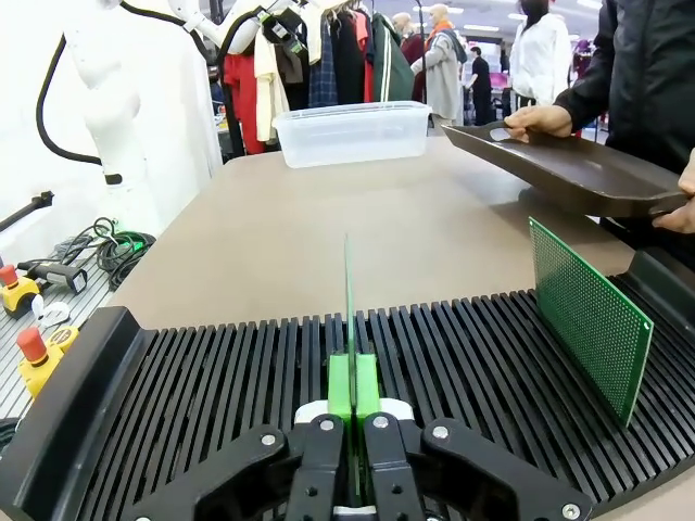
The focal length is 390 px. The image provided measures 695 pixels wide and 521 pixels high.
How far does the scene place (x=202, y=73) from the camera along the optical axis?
1887mm

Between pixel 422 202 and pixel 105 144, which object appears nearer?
pixel 422 202

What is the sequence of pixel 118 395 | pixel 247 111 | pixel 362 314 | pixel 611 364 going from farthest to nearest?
pixel 247 111 → pixel 362 314 → pixel 118 395 → pixel 611 364

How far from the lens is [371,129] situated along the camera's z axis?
0.732m

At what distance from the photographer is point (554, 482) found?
0.075 meters

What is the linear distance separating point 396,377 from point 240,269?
222 mm

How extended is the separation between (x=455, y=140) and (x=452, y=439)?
1.856 ft

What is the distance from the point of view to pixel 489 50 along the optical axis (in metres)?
6.557

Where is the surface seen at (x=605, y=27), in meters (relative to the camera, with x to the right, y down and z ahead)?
(0.486, -0.457, 0.521)

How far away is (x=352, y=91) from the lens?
1790mm

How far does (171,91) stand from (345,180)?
1.485m

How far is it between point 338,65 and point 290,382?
6.046ft

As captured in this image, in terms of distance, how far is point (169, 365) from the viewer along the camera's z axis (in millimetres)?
240

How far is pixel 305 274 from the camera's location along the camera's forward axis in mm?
365

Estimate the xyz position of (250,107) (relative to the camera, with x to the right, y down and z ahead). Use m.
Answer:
(-0.525, -0.869, 1.944)

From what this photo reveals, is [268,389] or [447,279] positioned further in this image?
[447,279]

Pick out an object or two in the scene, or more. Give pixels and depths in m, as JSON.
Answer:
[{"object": "upright pcb", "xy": [586, 315], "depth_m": 0.188}, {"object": "rack", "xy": [197, 413], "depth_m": 0.202}]

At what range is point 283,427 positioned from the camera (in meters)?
0.193
